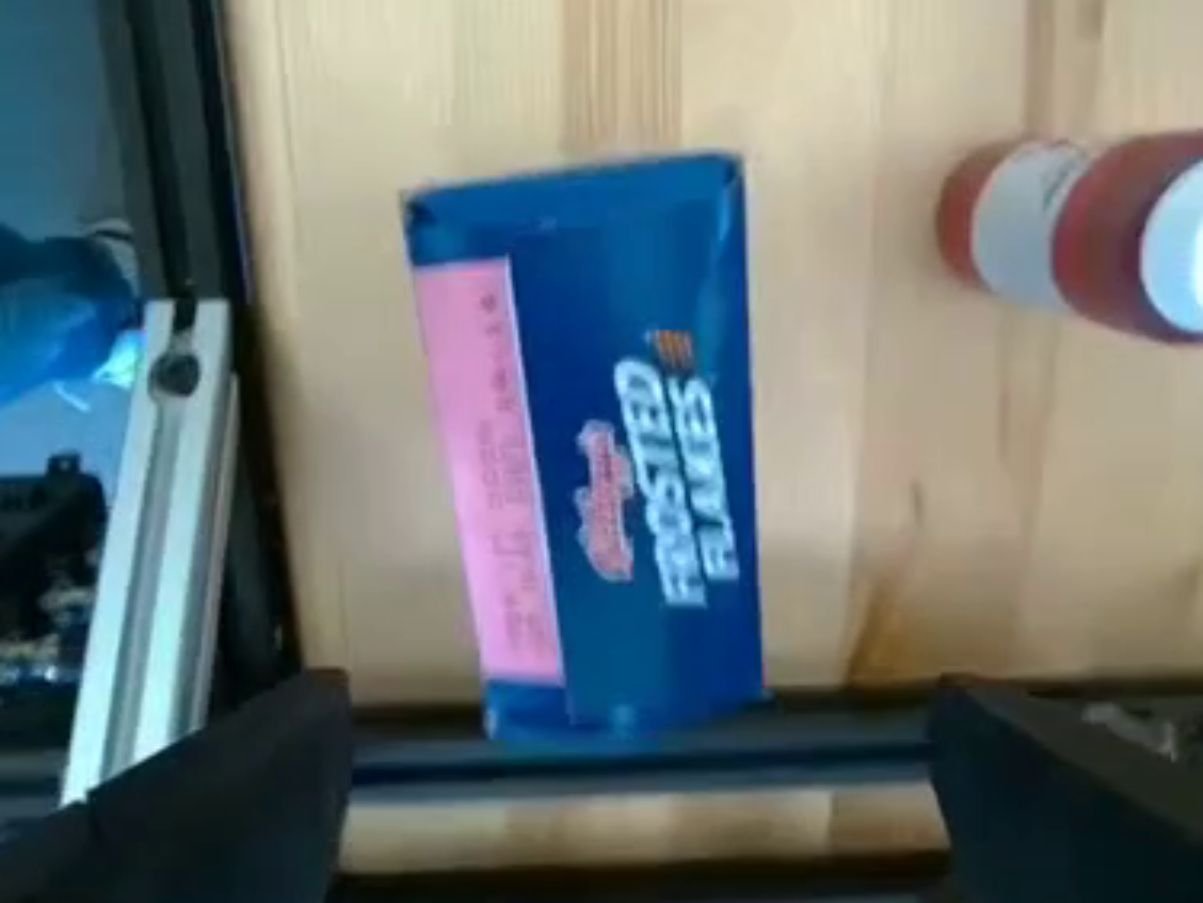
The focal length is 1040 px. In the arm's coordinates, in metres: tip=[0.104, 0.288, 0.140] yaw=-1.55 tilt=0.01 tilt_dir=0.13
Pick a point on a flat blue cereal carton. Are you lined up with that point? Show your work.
Flat blue cereal carton: at (606, 449)
Going straight down, the gripper lands at: (634, 618)
Error right in the picture ~ -0.005 m
Error up in the picture ~ 0.022 m
Picture right, in the arm's axes = (cos(yaw), sin(yaw)) = (cos(-1.55), sin(-1.55)) = (0.021, -1.000)
Picture up, in the arm's axes = (-sin(yaw), cos(yaw)) = (1.000, 0.021)
Move = error right * picture right + error up * picture up = -0.005 * (0.021, -1.000) + 0.022 * (1.000, 0.021) = (0.022, 0.005) m
Goal = tip + move = (0.104, 0.288) + (0.022, 0.005) = (0.126, 0.293) m
Length of the move = sqrt(0.022**2 + 0.005**2) = 0.023 m
Lined up (within 0.02 m)? 0.023 >= 0.02, so no
